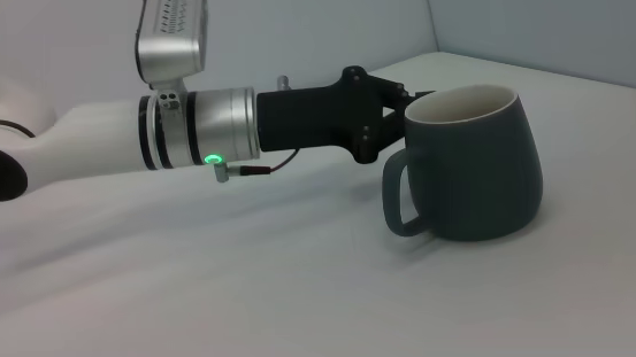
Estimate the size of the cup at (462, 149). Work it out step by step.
Actual size ≈ 11.2 cm
Opposite edges: (462, 87), (462, 240)
Size in the image = 240 - 87 = 153 px
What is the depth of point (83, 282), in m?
0.54
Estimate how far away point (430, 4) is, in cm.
98.7
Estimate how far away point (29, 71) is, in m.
0.81
